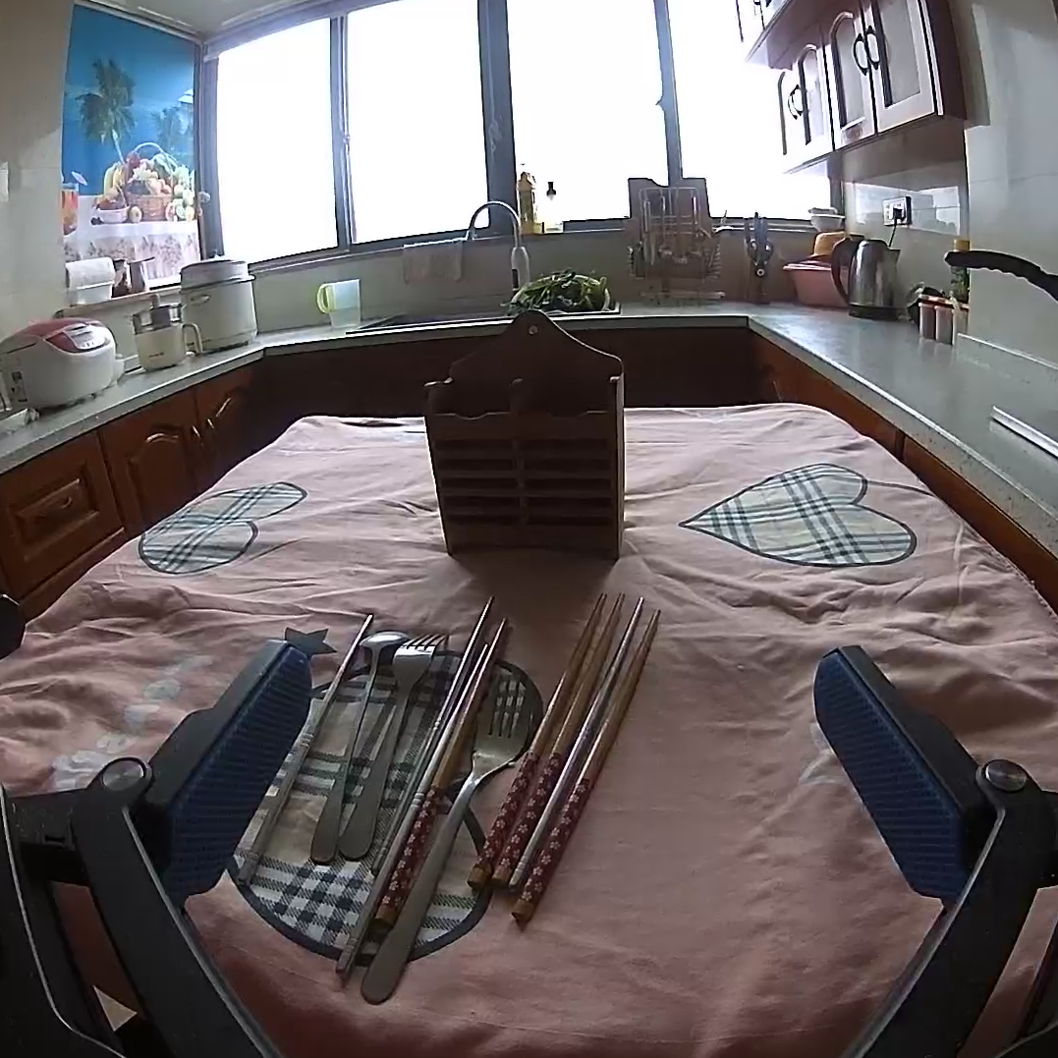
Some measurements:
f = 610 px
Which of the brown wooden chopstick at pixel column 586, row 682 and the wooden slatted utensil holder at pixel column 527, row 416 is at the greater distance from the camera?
wooden slatted utensil holder

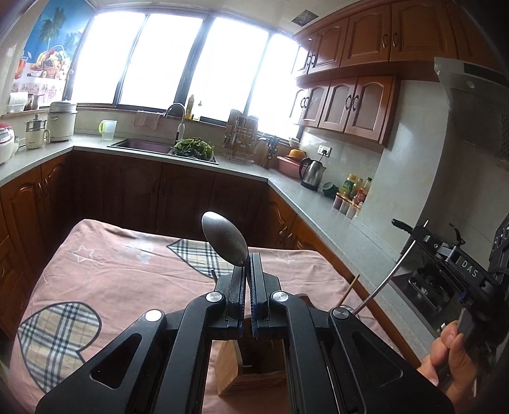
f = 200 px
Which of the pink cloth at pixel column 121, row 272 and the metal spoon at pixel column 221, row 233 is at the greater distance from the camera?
pink cloth

